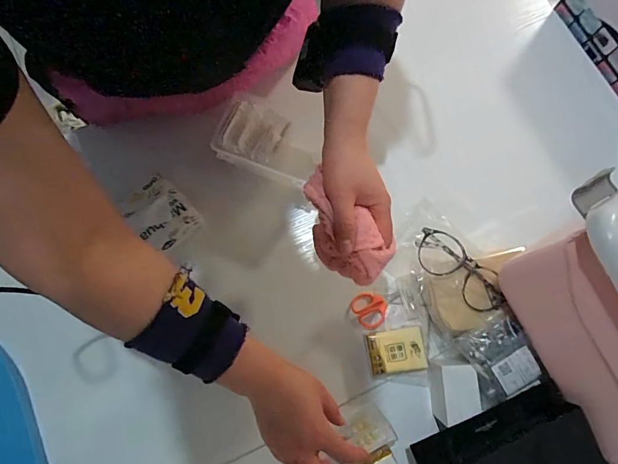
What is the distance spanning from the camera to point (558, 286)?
39.4 centimetres

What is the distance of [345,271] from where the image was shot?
408mm

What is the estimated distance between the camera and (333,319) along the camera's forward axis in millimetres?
546

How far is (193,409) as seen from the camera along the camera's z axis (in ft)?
1.669

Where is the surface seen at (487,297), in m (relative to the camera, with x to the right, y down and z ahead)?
(0.225, 0.083, 0.489)

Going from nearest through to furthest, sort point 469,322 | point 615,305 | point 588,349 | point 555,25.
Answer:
point 615,305 < point 588,349 < point 469,322 < point 555,25

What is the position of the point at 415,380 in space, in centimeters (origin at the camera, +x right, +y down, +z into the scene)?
(14.7, 20.5, 53.8)

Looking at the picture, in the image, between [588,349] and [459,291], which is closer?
[588,349]

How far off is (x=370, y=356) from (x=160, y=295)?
11.35 inches

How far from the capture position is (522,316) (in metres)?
0.443

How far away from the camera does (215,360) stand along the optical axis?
37.5cm

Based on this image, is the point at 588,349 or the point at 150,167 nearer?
the point at 588,349

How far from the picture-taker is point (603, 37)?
624 millimetres

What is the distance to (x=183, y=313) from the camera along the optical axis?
0.360m

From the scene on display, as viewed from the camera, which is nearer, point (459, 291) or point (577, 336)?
point (577, 336)

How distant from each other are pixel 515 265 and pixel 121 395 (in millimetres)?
531

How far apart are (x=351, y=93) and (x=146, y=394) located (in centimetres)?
46.2

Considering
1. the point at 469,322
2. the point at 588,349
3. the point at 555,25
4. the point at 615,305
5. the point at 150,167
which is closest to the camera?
the point at 615,305

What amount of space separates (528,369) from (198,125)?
0.528m

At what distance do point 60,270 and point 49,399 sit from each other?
34.4cm

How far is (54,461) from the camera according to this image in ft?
1.661

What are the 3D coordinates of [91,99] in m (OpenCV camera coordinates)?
(-0.297, -0.181, 0.531)

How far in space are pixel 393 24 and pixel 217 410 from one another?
0.500 metres
